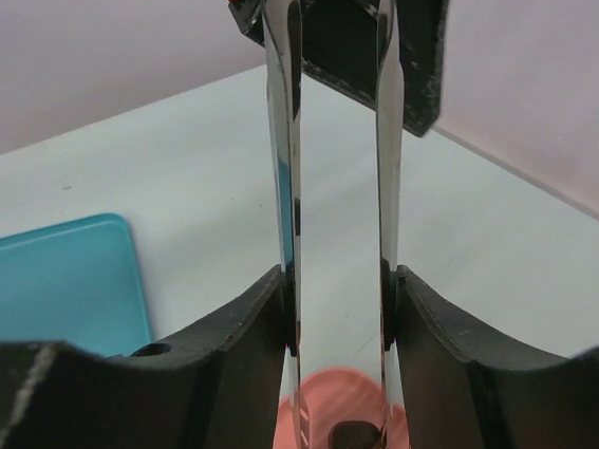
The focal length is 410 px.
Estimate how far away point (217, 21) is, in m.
0.59
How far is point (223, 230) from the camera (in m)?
0.38
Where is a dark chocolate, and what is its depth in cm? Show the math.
Location: (355, 443)
Endpoints: (329, 447), (379, 447)
Apparent size = 379 - 329 = 50 px
True size ≈ 3.1 cm
Distance = focal length × true size / apparent size = 410 × 3.1 / 50 = 25.4 cm
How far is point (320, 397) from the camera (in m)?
0.28
